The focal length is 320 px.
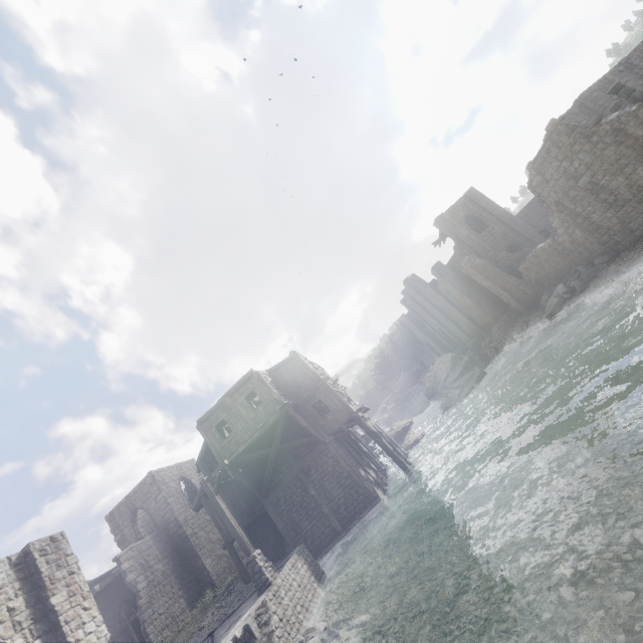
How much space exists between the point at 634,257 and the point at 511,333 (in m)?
14.3

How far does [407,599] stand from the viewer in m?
7.92

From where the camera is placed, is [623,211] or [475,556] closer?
[475,556]

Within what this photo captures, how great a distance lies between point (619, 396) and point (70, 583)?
18526 millimetres

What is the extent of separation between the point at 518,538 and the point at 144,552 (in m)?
27.5

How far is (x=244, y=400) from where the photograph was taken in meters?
18.5

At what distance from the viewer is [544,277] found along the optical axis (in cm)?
2438

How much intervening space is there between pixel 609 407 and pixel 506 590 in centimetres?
557

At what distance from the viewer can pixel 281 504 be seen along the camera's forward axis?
18.4 meters

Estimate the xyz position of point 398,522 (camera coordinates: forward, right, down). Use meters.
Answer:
(13.38, 3.20, 8.39)

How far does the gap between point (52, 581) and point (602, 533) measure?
52.2ft

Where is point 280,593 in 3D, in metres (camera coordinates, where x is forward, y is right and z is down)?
(10.75, -1.36, 9.09)

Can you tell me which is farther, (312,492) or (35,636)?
(312,492)

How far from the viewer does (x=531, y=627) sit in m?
4.79

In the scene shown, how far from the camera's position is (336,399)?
64.7 ft

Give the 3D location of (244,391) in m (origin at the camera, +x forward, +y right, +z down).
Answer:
(18.75, -4.48, 4.07)

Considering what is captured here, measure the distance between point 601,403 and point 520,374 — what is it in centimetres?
1076

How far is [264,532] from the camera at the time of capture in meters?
22.7

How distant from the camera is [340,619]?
9.48 m

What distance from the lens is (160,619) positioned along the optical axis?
21438mm

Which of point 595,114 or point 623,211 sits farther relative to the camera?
point 595,114

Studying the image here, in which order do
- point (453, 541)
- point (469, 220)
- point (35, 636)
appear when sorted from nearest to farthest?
point (453, 541) → point (35, 636) → point (469, 220)

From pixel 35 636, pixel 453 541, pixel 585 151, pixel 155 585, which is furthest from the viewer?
pixel 155 585
